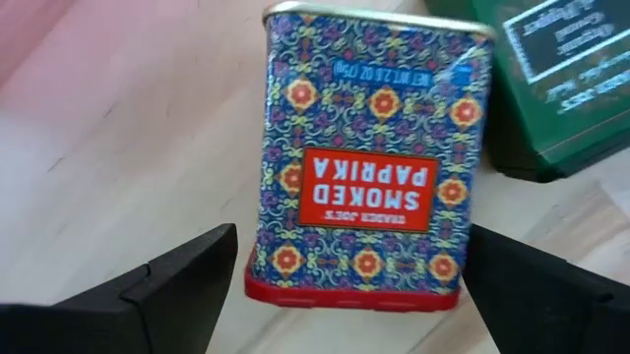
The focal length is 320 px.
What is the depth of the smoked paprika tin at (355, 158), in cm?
8.4
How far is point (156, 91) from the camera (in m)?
0.122
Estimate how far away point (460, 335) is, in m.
0.139
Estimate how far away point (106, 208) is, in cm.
12.7
